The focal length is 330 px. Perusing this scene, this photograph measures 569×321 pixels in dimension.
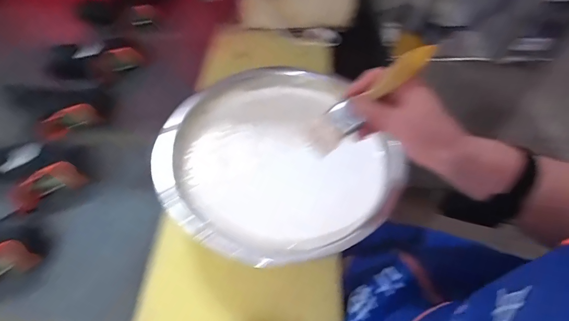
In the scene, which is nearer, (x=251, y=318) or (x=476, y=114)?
(x=251, y=318)

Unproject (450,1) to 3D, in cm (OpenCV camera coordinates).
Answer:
(49.0, -46.9, 96.3)

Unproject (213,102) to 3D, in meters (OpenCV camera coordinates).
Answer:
(-0.119, -0.097, 0.544)

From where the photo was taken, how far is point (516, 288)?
0.237m

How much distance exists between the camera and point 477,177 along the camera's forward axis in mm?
346

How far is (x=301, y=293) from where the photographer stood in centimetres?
44.1

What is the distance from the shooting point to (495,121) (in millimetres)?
1586

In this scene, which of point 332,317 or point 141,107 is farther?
point 141,107

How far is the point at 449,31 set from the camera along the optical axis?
2.747 ft

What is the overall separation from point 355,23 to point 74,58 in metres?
0.667

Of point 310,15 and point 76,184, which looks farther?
point 310,15

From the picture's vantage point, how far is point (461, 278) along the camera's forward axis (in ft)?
1.455

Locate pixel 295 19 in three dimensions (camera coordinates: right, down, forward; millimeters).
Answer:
(27, -335, 775)

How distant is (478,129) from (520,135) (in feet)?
0.863

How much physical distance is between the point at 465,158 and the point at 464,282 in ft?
0.670

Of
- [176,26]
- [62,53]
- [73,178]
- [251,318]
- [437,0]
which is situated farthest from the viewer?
[437,0]

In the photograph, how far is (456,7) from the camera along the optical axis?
3.206ft

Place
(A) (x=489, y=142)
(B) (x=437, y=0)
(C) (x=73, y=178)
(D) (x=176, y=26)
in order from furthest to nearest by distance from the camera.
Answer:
(B) (x=437, y=0), (D) (x=176, y=26), (C) (x=73, y=178), (A) (x=489, y=142)

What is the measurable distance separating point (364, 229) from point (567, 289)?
0.210 metres

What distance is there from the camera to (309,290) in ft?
1.459

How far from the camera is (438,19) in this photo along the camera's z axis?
82.7 cm

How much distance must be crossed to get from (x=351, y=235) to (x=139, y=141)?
0.449 m

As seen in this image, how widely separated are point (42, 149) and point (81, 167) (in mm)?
77
